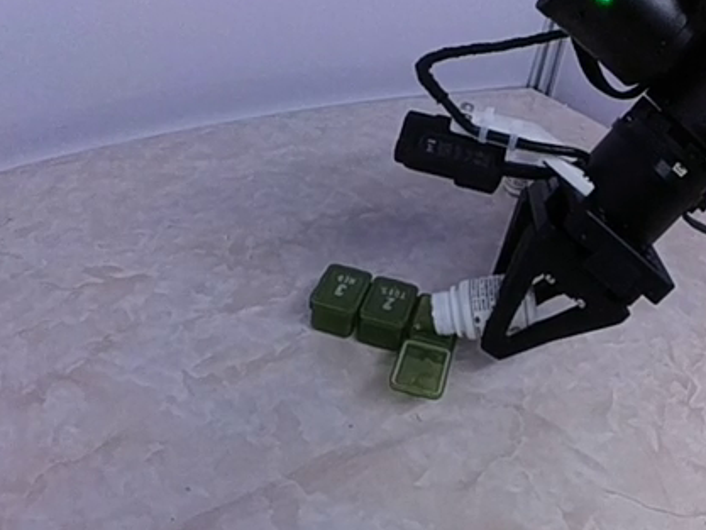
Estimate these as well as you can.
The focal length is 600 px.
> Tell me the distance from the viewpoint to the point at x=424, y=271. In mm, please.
424
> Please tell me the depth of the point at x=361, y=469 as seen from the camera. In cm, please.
28.1
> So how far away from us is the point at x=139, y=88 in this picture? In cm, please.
57.2
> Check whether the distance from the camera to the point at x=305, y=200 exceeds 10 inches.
yes
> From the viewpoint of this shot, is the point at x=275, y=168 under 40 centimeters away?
no
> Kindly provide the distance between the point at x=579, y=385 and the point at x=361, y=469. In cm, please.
15.0
